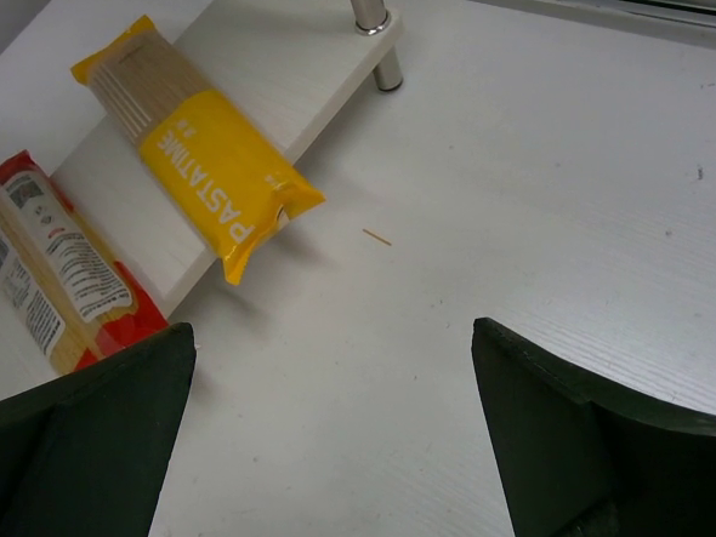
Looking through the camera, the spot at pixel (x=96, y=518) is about 9.0 cm away.
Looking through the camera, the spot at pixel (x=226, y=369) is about 38.1 cm away.
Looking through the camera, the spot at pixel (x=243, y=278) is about 41.0 cm away.
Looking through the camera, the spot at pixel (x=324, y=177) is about 42.9 cm away.
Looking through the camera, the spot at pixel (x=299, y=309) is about 38.5 cm away.
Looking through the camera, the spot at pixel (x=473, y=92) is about 42.3 cm away.
